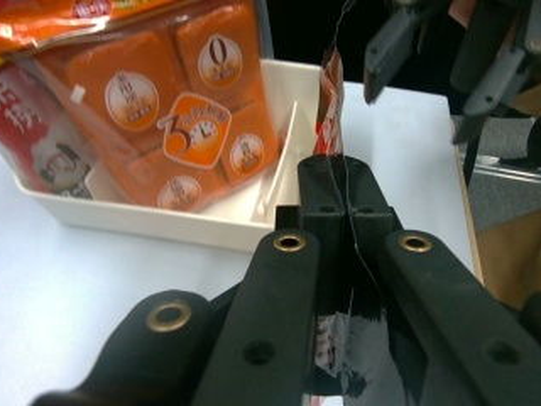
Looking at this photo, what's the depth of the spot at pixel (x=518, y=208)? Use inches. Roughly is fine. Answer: 43 inches
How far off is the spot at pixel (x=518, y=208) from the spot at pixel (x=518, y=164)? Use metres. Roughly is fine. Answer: 0.21 metres
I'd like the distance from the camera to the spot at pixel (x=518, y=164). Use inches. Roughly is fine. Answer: 47 inches
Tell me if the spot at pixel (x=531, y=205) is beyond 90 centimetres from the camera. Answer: yep
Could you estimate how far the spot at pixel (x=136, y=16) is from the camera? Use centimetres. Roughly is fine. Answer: 22 centimetres
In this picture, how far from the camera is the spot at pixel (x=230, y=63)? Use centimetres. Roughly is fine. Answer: 27 centimetres
